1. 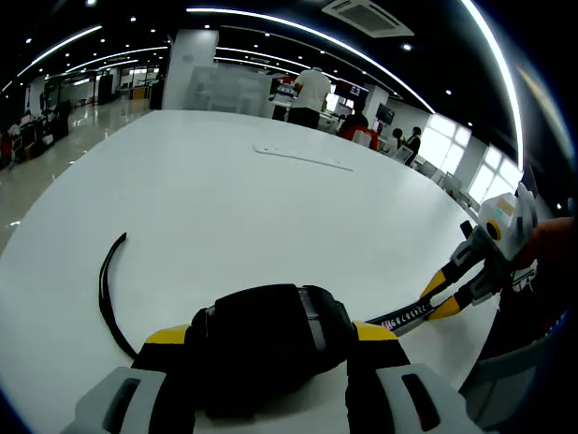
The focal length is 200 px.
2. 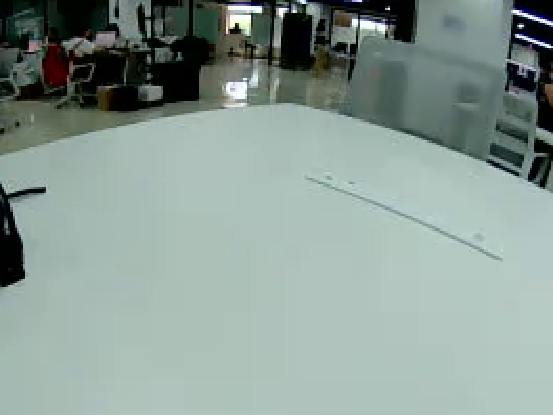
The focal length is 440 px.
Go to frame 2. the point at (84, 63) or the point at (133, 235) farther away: the point at (84, 63)
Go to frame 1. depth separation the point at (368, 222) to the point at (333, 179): 11.0cm
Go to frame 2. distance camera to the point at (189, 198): 53.5cm
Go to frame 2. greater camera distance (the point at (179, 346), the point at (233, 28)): the point at (233, 28)
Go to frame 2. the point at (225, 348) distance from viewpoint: 28.9cm
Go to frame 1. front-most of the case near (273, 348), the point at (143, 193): the case near (273, 348)
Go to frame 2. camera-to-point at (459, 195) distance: 72.5cm
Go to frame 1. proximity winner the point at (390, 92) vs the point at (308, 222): the point at (308, 222)
